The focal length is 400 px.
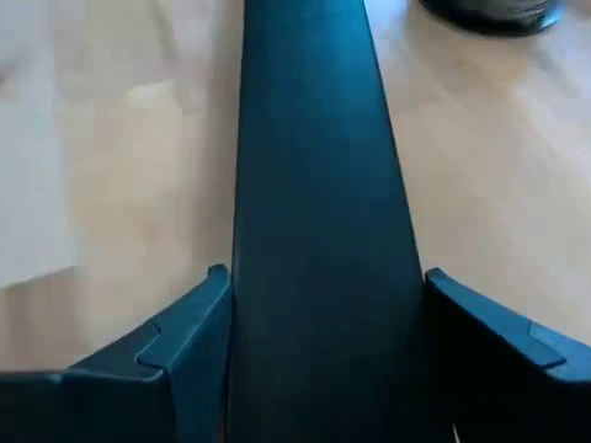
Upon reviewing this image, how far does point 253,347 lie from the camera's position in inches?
3.33

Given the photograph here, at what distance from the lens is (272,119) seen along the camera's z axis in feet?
0.381

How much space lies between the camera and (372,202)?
10.3cm

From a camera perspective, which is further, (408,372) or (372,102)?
(372,102)

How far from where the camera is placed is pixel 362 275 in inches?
3.66

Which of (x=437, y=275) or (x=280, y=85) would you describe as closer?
(x=437, y=275)

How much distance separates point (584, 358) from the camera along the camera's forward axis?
62mm

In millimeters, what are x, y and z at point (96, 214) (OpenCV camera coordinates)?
(-64, -2, 126)

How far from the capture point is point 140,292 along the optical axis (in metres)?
0.115

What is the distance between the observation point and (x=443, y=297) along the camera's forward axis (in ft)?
0.292

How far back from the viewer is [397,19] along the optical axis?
17.6 cm

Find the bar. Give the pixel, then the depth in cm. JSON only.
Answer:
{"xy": [315, 246], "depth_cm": 9.6}

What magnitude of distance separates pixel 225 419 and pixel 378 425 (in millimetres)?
31

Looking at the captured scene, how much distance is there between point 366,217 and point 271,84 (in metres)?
0.053

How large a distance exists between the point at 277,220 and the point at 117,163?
7.0 cm

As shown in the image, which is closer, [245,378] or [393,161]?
[245,378]

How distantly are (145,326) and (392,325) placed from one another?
0.051m

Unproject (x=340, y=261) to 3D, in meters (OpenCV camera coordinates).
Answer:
(0.011, 0.009, 0.095)
